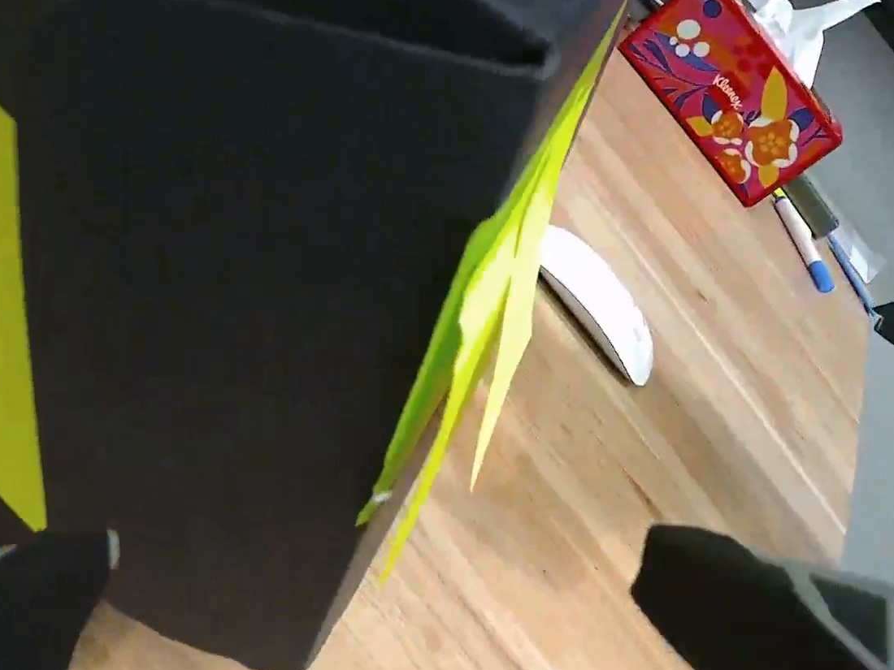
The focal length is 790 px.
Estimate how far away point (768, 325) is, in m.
0.688
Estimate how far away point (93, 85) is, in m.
0.092
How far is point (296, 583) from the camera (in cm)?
14.8
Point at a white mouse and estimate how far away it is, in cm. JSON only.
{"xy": [576, 271], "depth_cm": 46.6}
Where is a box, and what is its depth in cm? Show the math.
Position in the image: (728, 87)
Edges: (665, 5), (798, 173)
Apparent span = √((798 − 665)² + (173 − 5)²) = 214 px
Actual span ≈ 22.3 cm
Distance from the camera = focal length × actual span ÷ apparent span = 790 × 22.3 ÷ 214 = 82.3 cm
